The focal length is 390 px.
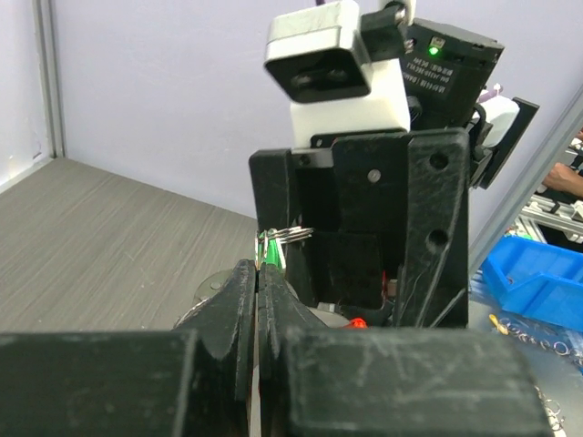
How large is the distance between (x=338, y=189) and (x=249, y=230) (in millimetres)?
693

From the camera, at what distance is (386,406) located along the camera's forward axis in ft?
0.10

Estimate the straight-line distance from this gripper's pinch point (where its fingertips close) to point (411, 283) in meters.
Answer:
0.07

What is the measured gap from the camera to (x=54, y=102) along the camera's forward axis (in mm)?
865

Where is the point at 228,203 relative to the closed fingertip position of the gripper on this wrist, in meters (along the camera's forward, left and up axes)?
(0.780, 0.137, 0.054)

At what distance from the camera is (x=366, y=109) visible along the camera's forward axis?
0.19 m

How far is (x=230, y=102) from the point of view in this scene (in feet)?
2.65

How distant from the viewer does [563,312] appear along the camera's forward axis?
84.8 centimetres

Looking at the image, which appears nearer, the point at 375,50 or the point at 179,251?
the point at 375,50

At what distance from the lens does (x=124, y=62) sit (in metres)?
0.80

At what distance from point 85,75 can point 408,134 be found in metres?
0.87

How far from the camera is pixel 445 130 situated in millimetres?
172

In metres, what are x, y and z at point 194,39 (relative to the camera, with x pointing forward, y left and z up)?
(0.753, 0.189, 0.348)

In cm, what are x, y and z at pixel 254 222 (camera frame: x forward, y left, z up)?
(90.9, 8.7, -1.0)

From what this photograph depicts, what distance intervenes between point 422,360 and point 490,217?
0.92m

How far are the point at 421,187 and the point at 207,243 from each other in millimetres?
682

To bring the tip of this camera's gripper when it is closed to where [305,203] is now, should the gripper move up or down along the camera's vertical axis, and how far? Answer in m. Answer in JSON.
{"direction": "up", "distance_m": 0.027}

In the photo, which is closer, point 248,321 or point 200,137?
point 248,321

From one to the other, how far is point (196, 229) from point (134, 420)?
829mm

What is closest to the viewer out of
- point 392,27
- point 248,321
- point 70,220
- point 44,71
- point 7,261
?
point 248,321

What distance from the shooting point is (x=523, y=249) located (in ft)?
3.06

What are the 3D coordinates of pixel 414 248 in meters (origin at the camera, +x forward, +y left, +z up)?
(0.170, -0.051, -0.013)

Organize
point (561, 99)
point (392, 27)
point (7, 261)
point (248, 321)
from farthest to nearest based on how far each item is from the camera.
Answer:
point (561, 99), point (7, 261), point (392, 27), point (248, 321)

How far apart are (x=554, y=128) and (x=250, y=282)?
0.79 meters

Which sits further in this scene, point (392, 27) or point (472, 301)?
point (472, 301)

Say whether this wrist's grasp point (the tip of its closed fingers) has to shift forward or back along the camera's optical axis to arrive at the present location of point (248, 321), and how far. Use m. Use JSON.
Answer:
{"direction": "back", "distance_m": 0.057}

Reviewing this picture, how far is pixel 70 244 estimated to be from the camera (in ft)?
2.33
